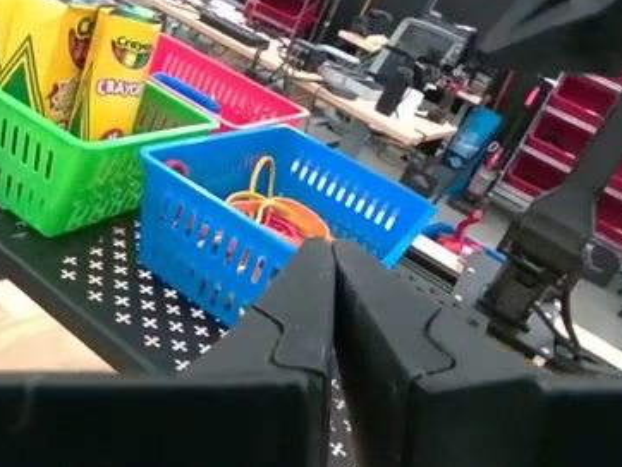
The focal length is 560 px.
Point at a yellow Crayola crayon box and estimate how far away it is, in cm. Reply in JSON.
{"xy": [129, 23], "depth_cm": 25.9}
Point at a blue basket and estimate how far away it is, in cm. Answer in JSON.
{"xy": [210, 251], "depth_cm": 23.2}
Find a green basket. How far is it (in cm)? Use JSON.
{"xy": [64, 181], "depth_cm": 23.1}
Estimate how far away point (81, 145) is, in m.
0.22
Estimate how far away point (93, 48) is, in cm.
25.9
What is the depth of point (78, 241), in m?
0.26
